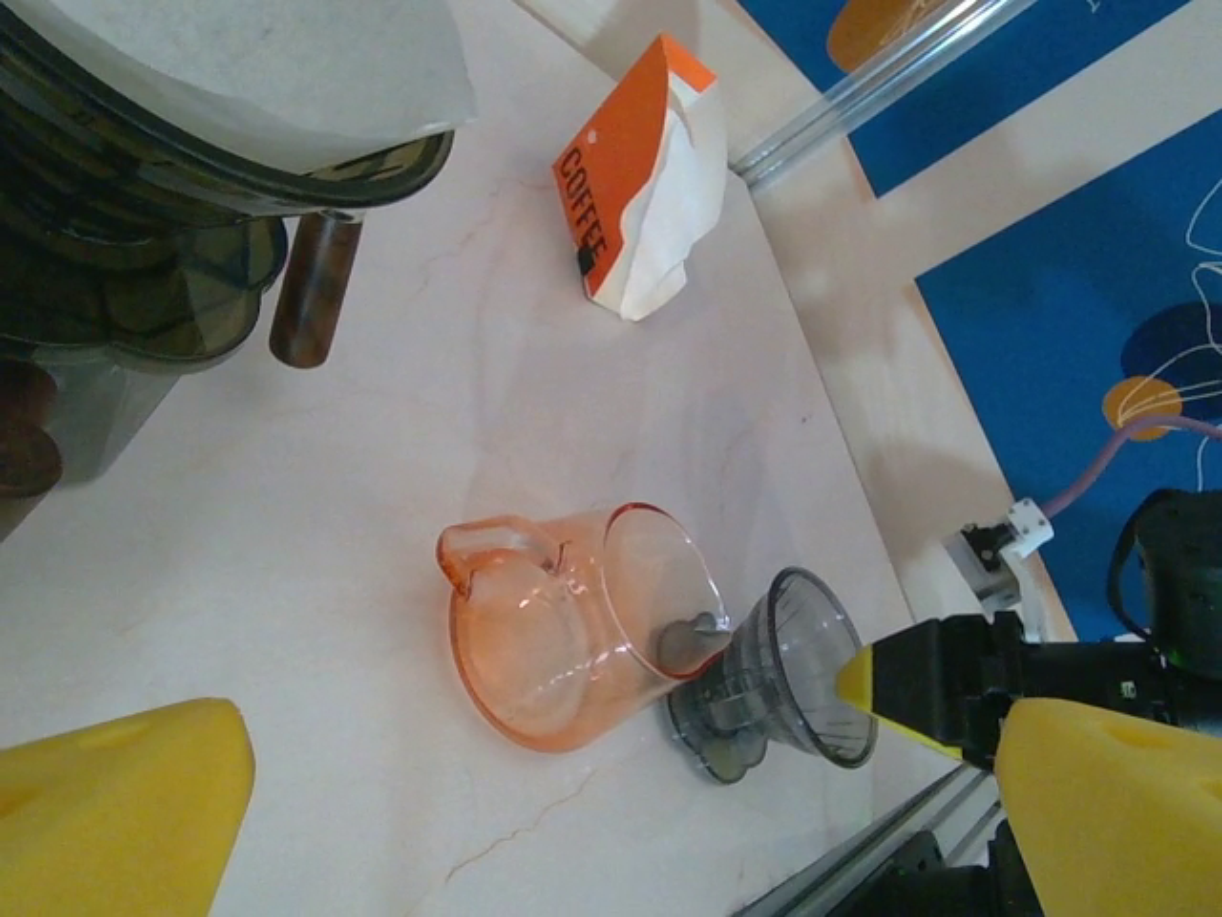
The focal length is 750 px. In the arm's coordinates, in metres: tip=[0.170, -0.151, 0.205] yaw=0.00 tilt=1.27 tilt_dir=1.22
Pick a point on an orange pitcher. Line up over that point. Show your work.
Orange pitcher: at (552, 640)
Spot straight below the gripper: (80, 903)
Error right in the picture ≈ 0.113 m
Error up in the picture ≈ 0.094 m
Picture right, in the arm's axes = (cos(yaw), sin(yaw)) = (cos(0.00), sin(0.00)) = (1.000, 0.000)
Picture up, in the arm's axes = (-sin(yaw), cos(yaw)) = (0.000, 1.000)
Move = error right × picture right + error up × picture up = 0.113 × (1.000, 0.000) + 0.094 × (0.000, 1.000) = (0.113, 0.094) m
Target = tip + move = (0.170, -0.151) + (0.113, 0.094) = (0.283, -0.057) m
Distance to move = √(0.113² + 0.094²) = 0.147 m
Lined up before moving (within 0.02 m)? 0.147 ≥ 0.02, so no
